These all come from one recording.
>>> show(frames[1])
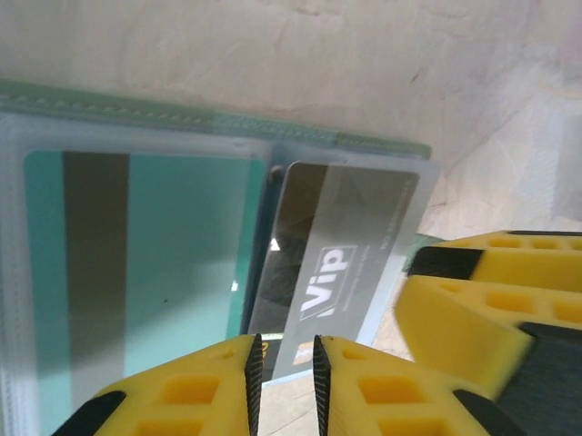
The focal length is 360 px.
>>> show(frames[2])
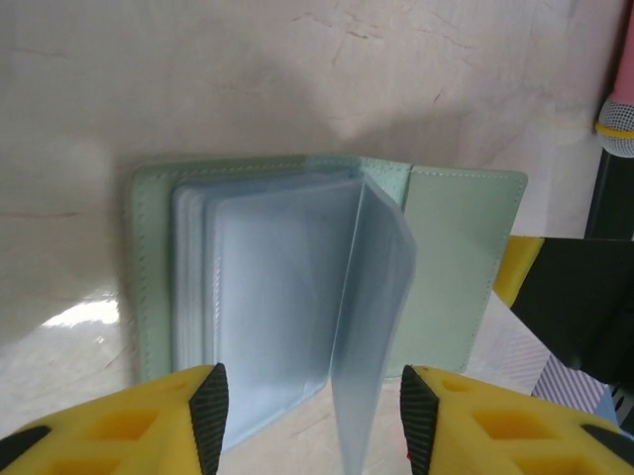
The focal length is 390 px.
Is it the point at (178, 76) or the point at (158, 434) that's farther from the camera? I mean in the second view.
point at (178, 76)
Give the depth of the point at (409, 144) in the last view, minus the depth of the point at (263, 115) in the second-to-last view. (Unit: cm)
6.4
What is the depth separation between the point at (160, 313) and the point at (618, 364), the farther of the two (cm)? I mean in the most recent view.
3.8
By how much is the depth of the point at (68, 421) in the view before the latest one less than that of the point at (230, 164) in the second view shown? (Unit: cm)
6.0
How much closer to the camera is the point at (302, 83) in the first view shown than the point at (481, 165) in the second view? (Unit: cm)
11.1
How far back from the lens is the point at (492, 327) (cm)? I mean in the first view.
7.7
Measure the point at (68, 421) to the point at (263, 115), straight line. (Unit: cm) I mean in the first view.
8.3
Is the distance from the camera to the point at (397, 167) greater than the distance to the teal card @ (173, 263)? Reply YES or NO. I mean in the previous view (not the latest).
YES.
